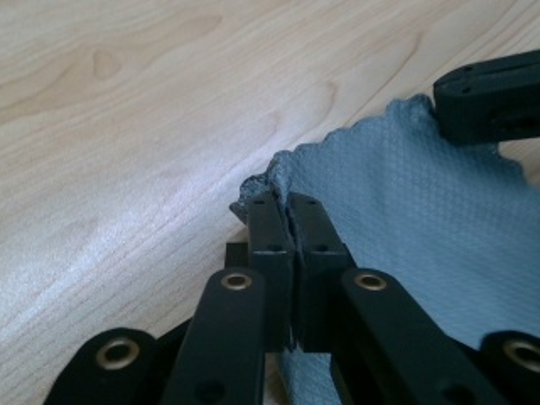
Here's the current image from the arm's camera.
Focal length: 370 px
Q1. Q: distance between point <539, 210> and point <203, 86>?
[A] 8.0 cm
[B] 14.6 cm
A1. B

Q2. Find the distance between point <54, 199> and point <329, 37>.
[A] 3.3 cm
[B] 6.8 cm
[C] 14.3 cm
[D] 29.8 cm
A2. C

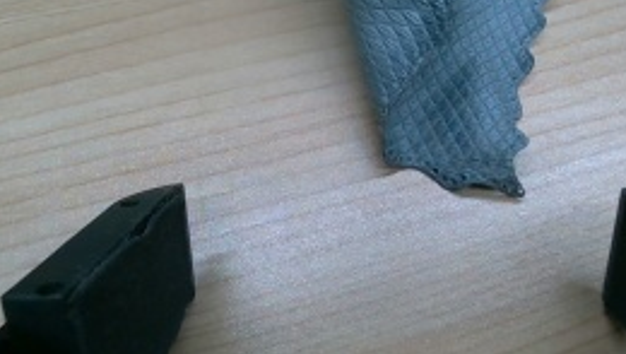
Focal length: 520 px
Q3. Q: distance between point <542, 138> and point <412, 331>?
[A] 9.6 cm
[B] 5.4 cm
[C] 17.0 cm
A3. B

Q4. Find the distance between point <319, 83> and point <357, 109>.
[A] 2.6 cm
[B] 1.2 cm
A4. B

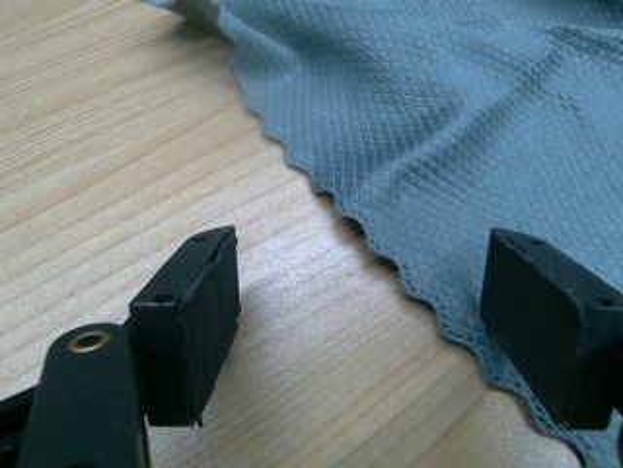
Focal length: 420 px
Q5. Q: distance between point <219, 289> and point <575, 400>?
[A] 3.0 cm
[B] 6.4 cm
A5. B

Q6. Find the distance between point <579, 418> and point <137, 272>.
[A] 20.4 cm
[B] 40.7 cm
[C] 10.2 cm
[D] 5.1 cm
A6. C

